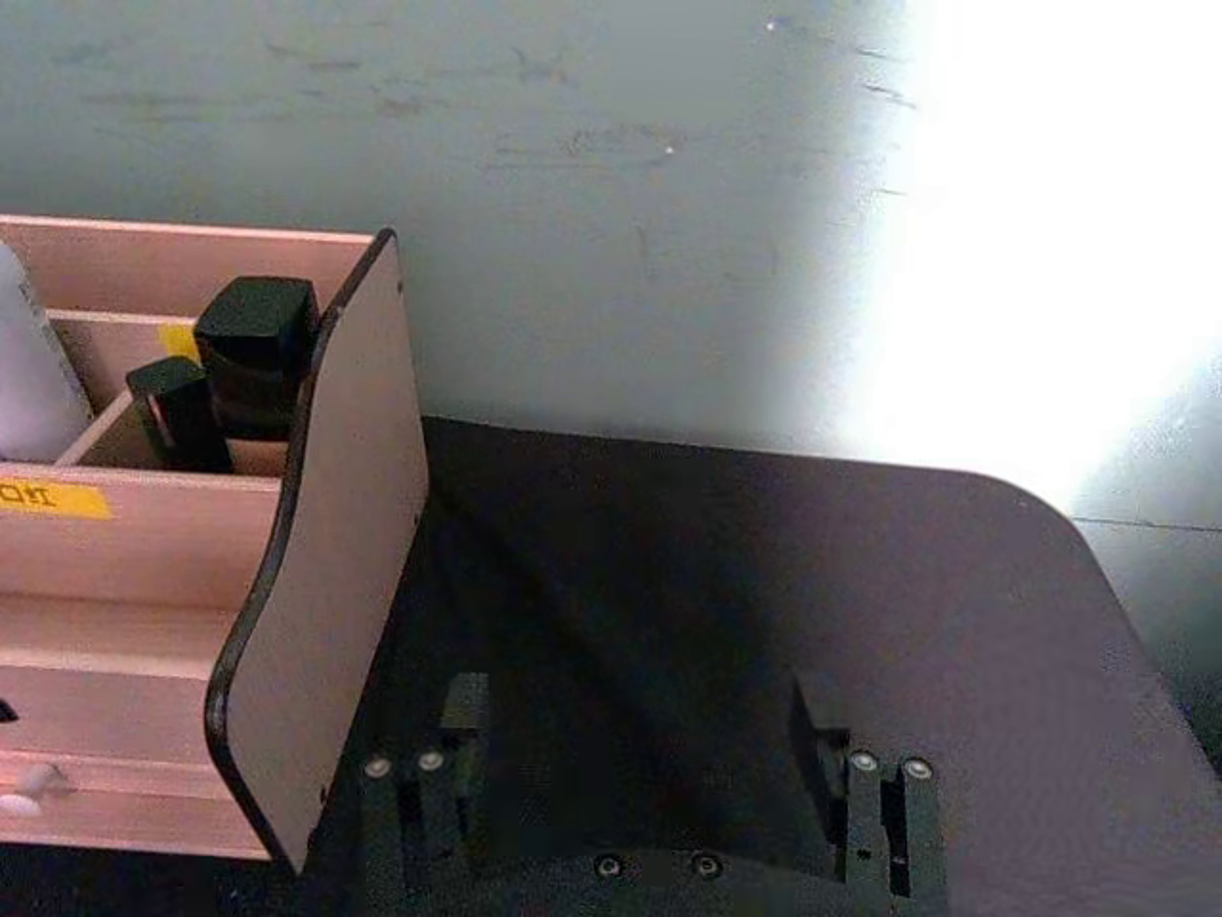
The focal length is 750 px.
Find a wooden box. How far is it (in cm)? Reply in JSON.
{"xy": [193, 619], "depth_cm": 26.4}
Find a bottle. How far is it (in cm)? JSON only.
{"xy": [44, 405], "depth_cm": 24.8}
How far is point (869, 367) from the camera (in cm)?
40.0
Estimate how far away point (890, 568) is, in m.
0.35
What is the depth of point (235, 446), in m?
0.24
